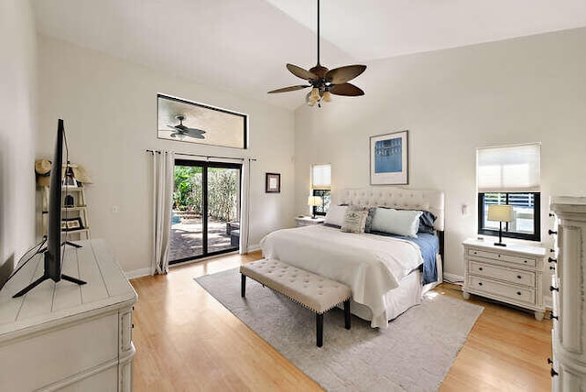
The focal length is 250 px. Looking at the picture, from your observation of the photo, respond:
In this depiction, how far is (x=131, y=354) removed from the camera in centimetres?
103

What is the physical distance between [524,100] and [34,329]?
4587 millimetres

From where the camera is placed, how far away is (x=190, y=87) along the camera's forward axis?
14.1ft

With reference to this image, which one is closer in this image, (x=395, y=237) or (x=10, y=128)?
(x=10, y=128)

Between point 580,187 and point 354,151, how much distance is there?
2995 mm

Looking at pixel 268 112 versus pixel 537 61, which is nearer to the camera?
pixel 537 61

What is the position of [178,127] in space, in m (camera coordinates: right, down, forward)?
(-1.98, -1.18, 4.25)

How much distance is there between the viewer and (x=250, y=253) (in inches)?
206

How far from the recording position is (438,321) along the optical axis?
2590 mm

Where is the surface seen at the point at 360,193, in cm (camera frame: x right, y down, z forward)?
(127, -4, 464)

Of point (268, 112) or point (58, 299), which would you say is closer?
point (58, 299)

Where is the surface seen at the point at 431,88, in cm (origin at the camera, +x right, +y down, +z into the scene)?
(213, -165, 379)

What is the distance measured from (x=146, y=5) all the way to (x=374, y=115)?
3667 millimetres

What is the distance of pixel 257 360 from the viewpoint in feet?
6.72

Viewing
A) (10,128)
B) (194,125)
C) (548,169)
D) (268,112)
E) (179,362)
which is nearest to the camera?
(10,128)

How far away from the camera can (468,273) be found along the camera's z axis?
3084mm

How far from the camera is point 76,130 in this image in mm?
3287

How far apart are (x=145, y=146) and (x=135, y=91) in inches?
32.5

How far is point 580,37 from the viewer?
105 inches

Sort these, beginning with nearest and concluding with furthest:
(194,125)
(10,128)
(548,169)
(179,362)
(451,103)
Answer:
(10,128)
(179,362)
(548,169)
(451,103)
(194,125)

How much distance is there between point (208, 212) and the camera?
475cm

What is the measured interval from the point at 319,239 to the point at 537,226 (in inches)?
105

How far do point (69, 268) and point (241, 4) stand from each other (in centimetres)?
324
